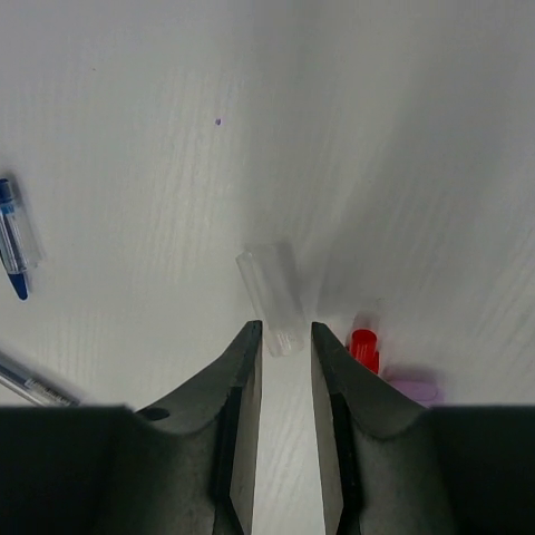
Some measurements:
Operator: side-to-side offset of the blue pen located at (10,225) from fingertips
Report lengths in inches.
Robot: 4.0 left
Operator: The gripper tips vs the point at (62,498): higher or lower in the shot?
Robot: higher
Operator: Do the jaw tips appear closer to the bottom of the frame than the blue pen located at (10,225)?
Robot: yes
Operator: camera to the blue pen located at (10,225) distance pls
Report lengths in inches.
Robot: 6.3
